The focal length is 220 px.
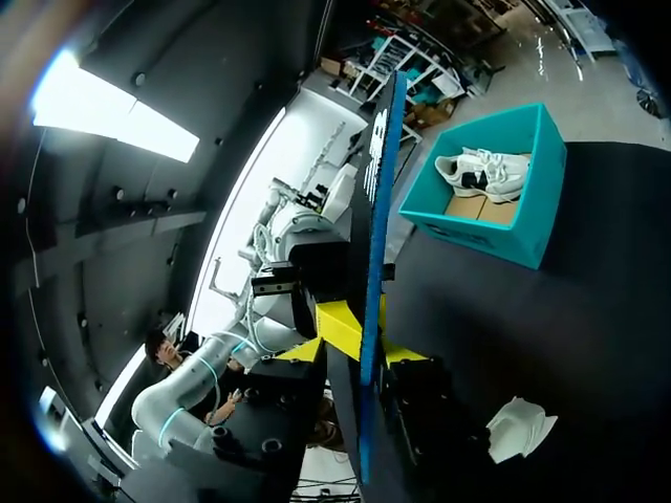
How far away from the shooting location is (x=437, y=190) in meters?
0.59

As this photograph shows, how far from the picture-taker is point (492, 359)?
0.988ft

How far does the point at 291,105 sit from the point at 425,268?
16.236ft

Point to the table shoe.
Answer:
[519, 428]

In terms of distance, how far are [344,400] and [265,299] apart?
507 millimetres

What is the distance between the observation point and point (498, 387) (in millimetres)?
260

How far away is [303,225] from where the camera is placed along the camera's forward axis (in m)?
0.27

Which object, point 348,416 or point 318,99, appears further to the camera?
point 318,99

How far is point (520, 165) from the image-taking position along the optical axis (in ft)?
1.07

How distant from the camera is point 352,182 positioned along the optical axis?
1.93 metres

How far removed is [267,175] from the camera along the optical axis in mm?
4139

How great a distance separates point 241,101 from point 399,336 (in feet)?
16.30

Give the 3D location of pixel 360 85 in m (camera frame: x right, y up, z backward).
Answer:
(0.166, 3.579, -3.544)

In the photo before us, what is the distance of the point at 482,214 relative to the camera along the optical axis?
470 mm

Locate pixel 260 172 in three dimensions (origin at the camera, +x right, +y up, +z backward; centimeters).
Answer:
(-192.1, 179.6, -409.9)

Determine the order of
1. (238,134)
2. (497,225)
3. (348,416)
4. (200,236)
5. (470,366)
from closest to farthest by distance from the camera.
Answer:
(497,225), (470,366), (348,416), (238,134), (200,236)

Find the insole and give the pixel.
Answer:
(376, 220)

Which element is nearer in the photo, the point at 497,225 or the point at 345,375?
the point at 497,225

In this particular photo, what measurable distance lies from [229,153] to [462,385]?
5.03 m
